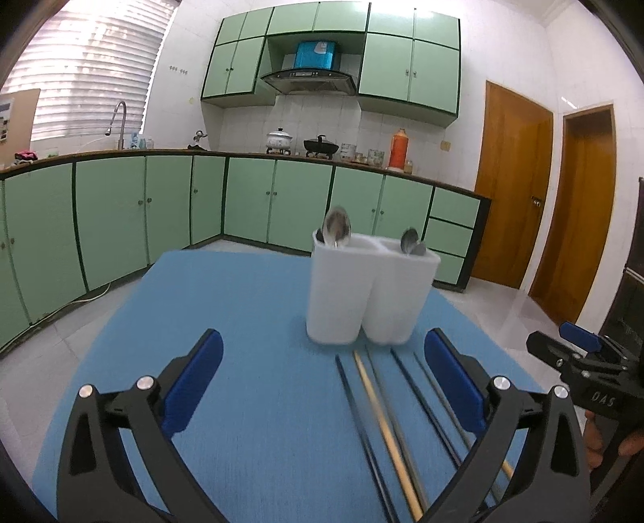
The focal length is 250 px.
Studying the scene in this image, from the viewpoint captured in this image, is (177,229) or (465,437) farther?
(177,229)

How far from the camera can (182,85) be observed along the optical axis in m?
1.530

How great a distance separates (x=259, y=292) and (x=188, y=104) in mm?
2373

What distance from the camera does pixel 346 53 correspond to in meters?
1.764

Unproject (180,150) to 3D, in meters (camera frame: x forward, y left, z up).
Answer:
(1.332, 0.963, 0.768)

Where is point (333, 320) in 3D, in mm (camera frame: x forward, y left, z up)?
(279, -10, -63)

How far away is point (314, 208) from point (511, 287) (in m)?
2.205

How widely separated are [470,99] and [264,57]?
1972mm

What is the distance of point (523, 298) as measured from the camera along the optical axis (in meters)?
1.860

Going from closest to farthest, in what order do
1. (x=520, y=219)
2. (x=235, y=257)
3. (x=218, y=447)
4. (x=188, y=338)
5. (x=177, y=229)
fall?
(x=218, y=447) → (x=188, y=338) → (x=235, y=257) → (x=177, y=229) → (x=520, y=219)

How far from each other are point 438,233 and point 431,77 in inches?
49.08

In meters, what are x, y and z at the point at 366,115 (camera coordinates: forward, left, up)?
(1.977, -0.395, 1.386)

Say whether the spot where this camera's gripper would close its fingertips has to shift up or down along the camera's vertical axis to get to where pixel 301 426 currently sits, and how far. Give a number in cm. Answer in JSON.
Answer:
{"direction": "down", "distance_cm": 10.1}

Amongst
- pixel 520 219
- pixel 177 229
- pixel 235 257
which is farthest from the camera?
pixel 520 219

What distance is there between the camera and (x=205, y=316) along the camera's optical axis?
11.51 inches

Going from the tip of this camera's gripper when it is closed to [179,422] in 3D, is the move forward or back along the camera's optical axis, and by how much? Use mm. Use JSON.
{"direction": "back", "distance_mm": 71}

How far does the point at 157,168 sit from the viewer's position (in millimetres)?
1168

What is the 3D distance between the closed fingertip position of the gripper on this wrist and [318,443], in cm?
11.3

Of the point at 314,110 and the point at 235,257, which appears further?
the point at 314,110

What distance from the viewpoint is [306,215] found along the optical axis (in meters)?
1.873

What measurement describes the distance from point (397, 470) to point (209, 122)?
9.401 ft

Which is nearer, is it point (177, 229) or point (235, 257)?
point (235, 257)

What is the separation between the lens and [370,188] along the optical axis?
5.532 feet

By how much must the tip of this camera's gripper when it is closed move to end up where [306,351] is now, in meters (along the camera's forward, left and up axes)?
(0.140, 0.020, -0.064)

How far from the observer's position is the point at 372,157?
1.699 meters

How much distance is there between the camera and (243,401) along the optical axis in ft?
0.619

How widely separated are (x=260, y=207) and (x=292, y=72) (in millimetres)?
1200
